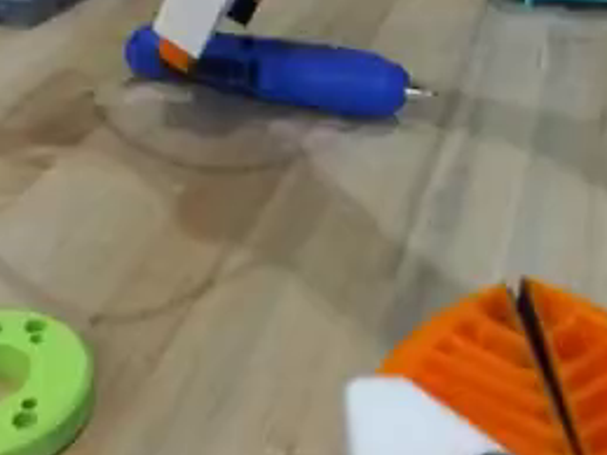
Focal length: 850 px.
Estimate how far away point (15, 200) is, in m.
0.501
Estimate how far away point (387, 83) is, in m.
0.582
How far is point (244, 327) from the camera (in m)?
0.426
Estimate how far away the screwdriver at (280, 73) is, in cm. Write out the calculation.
True size: about 22.1 cm
Edge pixels: (124, 53), (426, 92)
Apparent size = sqrt((426 - 124)^2 + (92 - 53)^2) = 305 px
Depth = focal length * true size / apparent size = 850 * 22.1 / 305 = 61.6 cm
